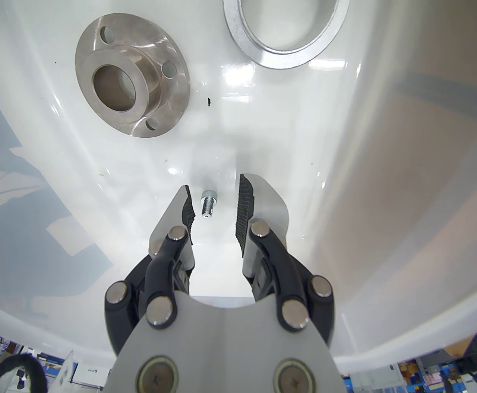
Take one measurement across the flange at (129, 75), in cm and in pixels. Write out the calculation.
Actual size ~ 4.8 cm
Edges: (91, 107), (173, 41)
Size in the image = sqrt((173 - 91)**2 + (107 - 41)**2) = 105 px
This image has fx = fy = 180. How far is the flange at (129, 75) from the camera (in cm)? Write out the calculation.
Depth = focal length * actual size / size in the image = 180 * 4.8 / 105 = 8.2 cm
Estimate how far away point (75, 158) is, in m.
0.126
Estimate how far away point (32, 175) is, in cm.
13.6
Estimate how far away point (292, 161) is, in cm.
12.2
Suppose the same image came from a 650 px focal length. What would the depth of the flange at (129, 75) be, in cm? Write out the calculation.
Depth = focal length * actual size / size in the image = 650 * 4.8 / 105 = 29.7 cm
